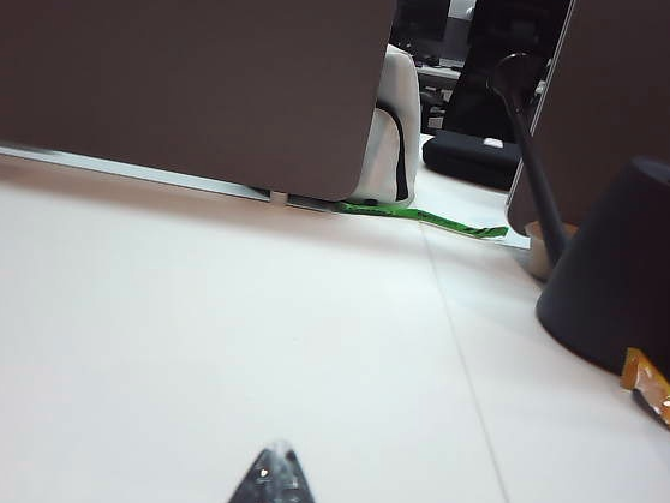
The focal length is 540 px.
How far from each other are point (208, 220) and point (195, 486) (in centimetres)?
38.6

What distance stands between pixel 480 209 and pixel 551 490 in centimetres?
58.4

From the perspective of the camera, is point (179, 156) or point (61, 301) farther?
point (179, 156)

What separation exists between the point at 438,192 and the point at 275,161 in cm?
33.9

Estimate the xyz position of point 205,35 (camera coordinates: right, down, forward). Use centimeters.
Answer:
(-15.3, -25.6, 64.1)

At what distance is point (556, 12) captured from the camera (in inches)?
110.04

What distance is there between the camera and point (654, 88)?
644 mm

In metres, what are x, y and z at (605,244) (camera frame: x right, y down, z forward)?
(0.245, -0.007, 0.500)

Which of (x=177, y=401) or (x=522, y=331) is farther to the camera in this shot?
(x=522, y=331)

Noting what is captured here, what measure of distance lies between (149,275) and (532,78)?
1.587 feet

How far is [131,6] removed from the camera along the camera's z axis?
2.065 feet

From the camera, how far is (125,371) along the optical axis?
0.38 meters

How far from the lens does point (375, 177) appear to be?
2.491ft

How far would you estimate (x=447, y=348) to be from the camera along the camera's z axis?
1.584ft

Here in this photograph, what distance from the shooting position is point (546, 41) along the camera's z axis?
111.62 inches

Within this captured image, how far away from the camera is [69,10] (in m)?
0.63

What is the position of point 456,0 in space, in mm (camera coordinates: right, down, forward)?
(900, -1854, 4018)

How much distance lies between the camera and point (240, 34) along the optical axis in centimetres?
63.9

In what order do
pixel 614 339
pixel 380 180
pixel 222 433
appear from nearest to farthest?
pixel 222 433
pixel 614 339
pixel 380 180

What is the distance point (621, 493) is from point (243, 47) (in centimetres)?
57.3

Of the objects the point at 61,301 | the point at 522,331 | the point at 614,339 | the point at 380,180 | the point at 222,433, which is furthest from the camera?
the point at 380,180

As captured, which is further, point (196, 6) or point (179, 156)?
point (179, 156)

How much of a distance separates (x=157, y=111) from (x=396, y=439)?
19.96 inches
